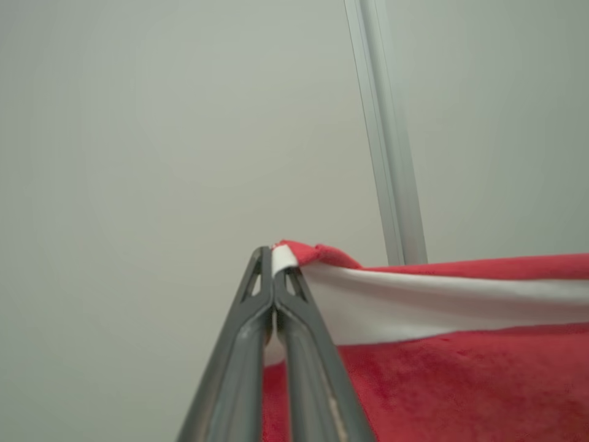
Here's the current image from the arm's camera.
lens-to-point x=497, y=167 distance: 454mm
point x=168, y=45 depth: 369mm
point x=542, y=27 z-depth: 457mm
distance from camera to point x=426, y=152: 438mm
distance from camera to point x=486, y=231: 454mm
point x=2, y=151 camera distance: 326mm
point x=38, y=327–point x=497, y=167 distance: 635mm
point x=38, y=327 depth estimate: 323mm
